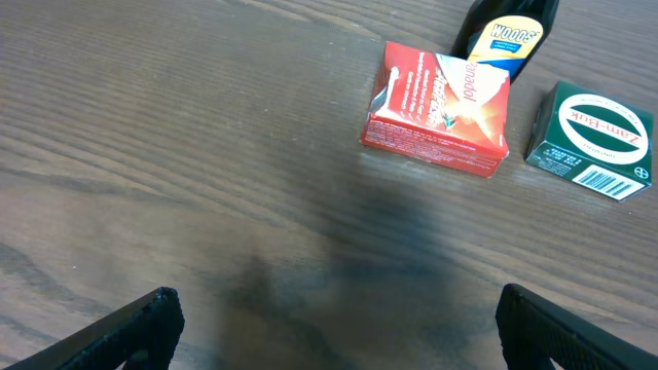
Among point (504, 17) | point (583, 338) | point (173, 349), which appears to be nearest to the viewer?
point (583, 338)

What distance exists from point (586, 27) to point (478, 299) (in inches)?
11.28

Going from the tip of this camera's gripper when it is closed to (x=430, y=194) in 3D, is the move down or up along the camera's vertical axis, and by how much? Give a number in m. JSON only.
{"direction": "up", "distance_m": 0.028}

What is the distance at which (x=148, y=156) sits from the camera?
0.685 ft

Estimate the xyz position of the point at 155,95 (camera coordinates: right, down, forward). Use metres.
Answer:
(-0.123, -0.064, 0.232)

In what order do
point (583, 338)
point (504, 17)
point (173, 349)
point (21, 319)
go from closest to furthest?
point (583, 338), point (173, 349), point (21, 319), point (504, 17)

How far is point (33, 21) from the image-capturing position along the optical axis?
0.258 metres

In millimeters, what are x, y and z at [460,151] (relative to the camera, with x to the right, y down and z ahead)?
(78, -21, 203)

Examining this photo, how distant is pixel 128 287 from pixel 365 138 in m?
0.159

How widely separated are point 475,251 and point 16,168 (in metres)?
0.278

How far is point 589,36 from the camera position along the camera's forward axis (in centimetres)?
29.7

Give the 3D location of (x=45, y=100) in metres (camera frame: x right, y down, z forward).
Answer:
(-0.194, -0.058, 0.224)

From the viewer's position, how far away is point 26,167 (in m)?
0.200

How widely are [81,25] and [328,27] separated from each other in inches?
7.68

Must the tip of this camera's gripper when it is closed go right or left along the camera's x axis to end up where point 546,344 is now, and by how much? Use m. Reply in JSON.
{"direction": "right", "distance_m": 0.046}

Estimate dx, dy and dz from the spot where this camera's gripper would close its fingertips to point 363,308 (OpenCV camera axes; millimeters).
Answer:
(18, 31, 80)

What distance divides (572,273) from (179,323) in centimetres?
20.6

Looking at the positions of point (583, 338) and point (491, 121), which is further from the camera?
point (491, 121)

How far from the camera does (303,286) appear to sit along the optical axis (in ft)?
0.585

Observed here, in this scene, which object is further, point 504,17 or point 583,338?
point 504,17

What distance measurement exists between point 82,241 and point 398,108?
7.60 inches

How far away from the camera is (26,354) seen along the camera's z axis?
15.6 cm

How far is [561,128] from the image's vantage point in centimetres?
21.0

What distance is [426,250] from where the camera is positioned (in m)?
0.192

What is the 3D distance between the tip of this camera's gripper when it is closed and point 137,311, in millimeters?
48

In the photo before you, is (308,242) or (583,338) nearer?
(583,338)

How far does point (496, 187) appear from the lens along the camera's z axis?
21.5cm
